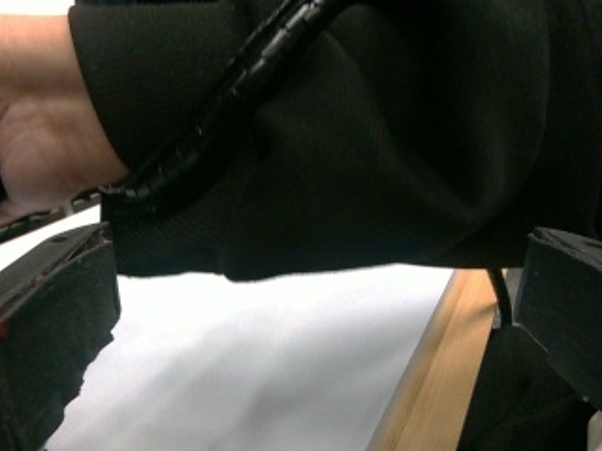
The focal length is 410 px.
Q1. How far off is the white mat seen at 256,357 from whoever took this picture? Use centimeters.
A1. 30.1

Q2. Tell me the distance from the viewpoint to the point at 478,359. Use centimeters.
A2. 30.1

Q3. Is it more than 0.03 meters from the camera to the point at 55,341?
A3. yes

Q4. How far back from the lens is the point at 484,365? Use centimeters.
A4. 29.9

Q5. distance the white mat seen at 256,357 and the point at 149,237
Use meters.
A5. 0.173

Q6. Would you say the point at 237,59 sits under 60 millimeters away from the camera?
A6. no

